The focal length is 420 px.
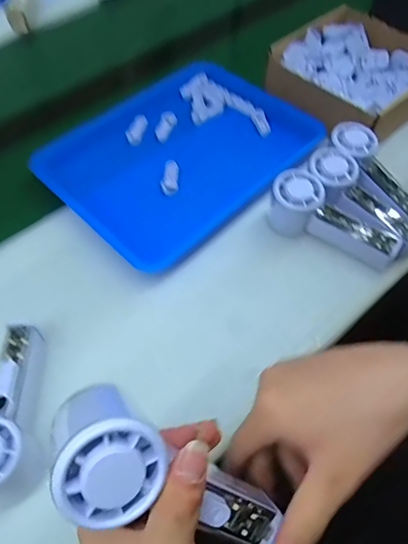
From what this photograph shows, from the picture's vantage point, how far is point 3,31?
761 mm

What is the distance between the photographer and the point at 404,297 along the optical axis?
25.73 inches

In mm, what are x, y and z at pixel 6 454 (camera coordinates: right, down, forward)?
(-154, 142, 324)

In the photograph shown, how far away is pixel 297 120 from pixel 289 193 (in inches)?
7.44

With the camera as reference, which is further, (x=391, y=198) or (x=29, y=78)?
(x=29, y=78)

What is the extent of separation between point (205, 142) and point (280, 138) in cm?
10.7

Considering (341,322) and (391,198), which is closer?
(341,322)

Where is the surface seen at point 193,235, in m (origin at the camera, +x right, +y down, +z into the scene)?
(-0.013, -0.046, 0.519)

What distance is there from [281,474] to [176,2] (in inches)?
41.52

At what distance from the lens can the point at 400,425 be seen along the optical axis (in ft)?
0.782

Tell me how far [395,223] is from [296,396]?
1.000ft

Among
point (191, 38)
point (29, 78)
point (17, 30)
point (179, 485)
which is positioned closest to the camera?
point (179, 485)

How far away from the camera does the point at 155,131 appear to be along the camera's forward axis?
607mm

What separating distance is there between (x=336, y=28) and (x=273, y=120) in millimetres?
203

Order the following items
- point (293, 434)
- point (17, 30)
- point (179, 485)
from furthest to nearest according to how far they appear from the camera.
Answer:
point (17, 30) > point (293, 434) > point (179, 485)

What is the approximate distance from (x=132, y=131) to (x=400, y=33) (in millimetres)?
435

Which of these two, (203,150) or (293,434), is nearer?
(293,434)

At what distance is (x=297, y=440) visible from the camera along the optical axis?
0.251 metres

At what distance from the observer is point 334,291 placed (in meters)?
0.458

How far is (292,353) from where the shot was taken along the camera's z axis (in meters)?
0.438

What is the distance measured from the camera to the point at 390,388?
25.0 cm

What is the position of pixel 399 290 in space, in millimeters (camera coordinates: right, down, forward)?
(307, 30, 654)

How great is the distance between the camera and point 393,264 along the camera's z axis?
1.565 ft
